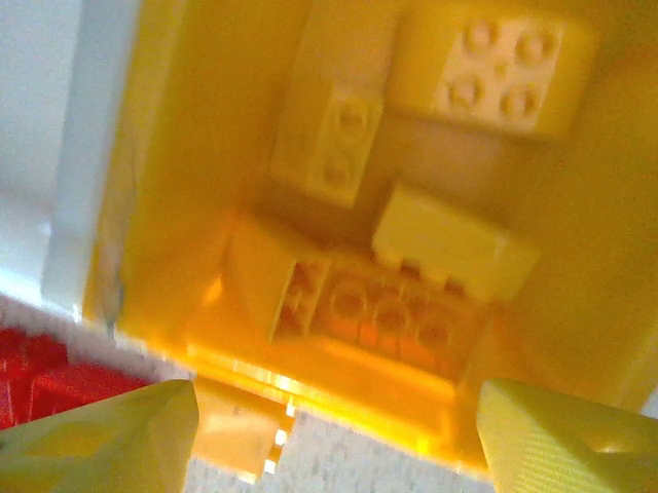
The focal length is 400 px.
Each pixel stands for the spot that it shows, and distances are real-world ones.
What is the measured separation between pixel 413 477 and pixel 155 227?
0.548 ft

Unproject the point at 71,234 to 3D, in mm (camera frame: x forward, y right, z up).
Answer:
(86, -56, 3)

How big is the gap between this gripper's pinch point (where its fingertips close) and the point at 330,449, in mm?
113

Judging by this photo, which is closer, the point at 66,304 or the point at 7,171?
the point at 66,304

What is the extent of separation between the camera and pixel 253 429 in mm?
153

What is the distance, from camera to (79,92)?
0.254 feet

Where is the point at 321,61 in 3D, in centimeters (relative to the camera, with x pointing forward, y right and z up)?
(14.0, -0.3, 6.6)

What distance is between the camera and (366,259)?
140 millimetres

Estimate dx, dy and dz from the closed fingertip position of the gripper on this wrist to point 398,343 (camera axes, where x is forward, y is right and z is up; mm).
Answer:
(48, 22, 2)

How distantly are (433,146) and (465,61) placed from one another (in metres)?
0.031

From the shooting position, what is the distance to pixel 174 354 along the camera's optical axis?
0.128 metres

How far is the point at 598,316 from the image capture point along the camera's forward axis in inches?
3.62

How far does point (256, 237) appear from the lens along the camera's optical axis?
0.136m

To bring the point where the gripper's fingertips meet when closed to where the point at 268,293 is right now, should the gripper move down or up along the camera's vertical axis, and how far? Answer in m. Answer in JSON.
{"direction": "up", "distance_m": 0.020}

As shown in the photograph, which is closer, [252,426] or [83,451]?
[83,451]

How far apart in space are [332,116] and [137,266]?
6.9 cm

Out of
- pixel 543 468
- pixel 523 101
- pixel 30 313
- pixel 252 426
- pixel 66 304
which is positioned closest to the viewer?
pixel 543 468

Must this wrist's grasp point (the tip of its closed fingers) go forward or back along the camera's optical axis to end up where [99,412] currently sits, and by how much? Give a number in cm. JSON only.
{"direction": "back", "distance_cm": 2.0}

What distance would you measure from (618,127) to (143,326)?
13.9cm

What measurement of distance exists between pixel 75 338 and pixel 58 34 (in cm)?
13.0

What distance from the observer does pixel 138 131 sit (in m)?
0.080

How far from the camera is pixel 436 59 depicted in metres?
0.118

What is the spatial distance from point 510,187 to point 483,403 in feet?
0.276

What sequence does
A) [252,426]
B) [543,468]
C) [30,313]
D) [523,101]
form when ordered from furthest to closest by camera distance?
1. [30,313]
2. [252,426]
3. [523,101]
4. [543,468]

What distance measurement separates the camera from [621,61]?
0.400 feet

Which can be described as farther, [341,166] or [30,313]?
[30,313]

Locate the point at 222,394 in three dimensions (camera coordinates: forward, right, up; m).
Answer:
(0.149, -0.040, -0.054)
